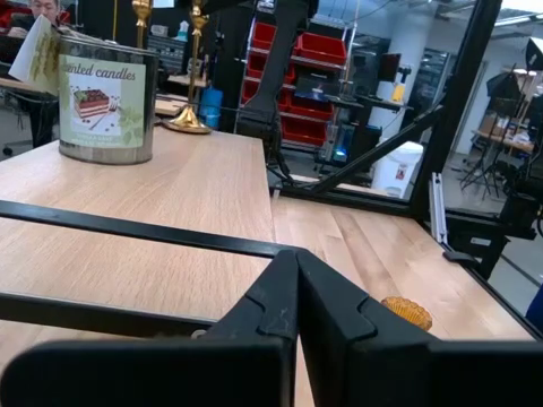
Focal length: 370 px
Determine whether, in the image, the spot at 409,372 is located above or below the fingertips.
below

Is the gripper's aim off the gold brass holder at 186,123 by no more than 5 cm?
no

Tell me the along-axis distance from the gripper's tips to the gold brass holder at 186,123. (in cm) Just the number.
38.7

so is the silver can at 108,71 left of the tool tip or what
yes

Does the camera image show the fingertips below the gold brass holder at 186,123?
yes

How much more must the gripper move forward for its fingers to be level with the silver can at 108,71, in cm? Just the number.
19.3

